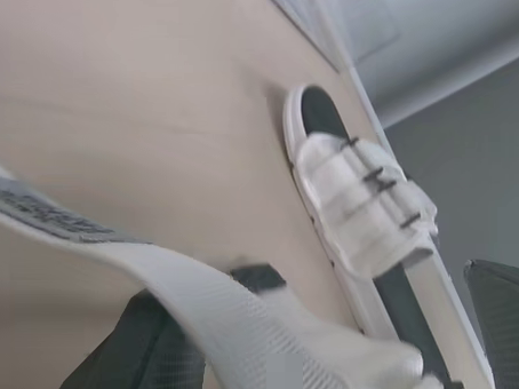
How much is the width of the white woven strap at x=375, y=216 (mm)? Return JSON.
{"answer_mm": 71}
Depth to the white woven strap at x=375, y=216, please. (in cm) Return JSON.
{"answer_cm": 30.5}
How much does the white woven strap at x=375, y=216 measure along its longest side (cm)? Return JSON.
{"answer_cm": 10.7}
